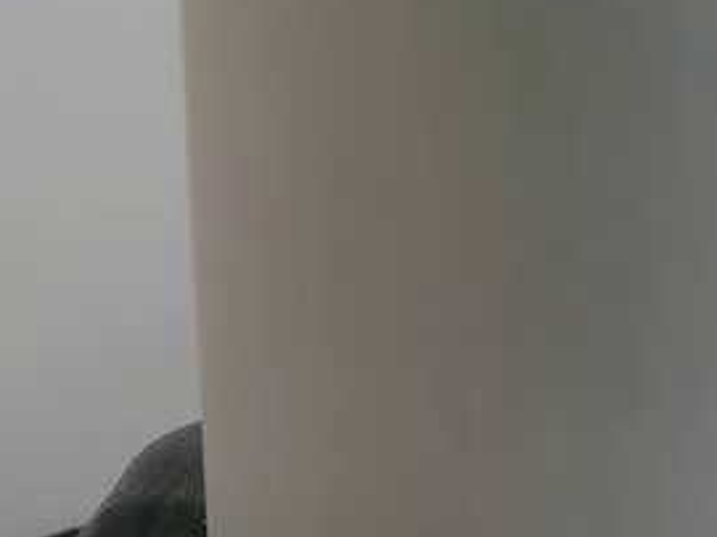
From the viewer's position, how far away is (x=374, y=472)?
0.173ft

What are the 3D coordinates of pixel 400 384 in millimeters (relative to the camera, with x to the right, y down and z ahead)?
(2, 6, 52)

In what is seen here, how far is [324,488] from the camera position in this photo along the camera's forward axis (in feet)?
0.177

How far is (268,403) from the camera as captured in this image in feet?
0.181

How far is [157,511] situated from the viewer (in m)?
0.069

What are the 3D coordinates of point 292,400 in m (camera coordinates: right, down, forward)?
(-0.003, 0.007, 0.054)

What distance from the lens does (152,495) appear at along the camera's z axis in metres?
0.071

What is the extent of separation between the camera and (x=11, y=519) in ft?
2.015

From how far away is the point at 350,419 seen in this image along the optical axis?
0.174ft

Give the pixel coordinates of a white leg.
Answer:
(546,305)

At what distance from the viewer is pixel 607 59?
0.055 meters
